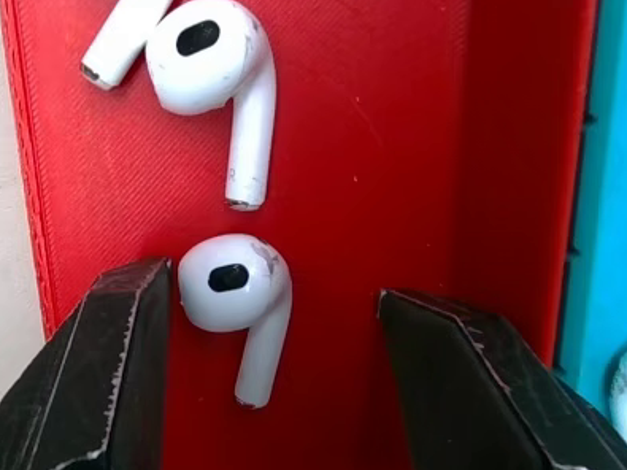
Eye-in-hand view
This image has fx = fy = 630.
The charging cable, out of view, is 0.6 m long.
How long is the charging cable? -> The charging cable is 0.6 m long.
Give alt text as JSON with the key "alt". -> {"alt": "White wireless earbuds on a red surface, with dark gripper fingers at the lower edge"}
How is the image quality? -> Slightly soft and grainy
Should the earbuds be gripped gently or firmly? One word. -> Gently
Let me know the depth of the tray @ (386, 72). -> The range from the camera to the tray @ (386, 72) is 4.1 in.
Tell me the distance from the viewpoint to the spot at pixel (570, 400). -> The spot at pixel (570, 400) has a depth from the camera of 2.8 in.
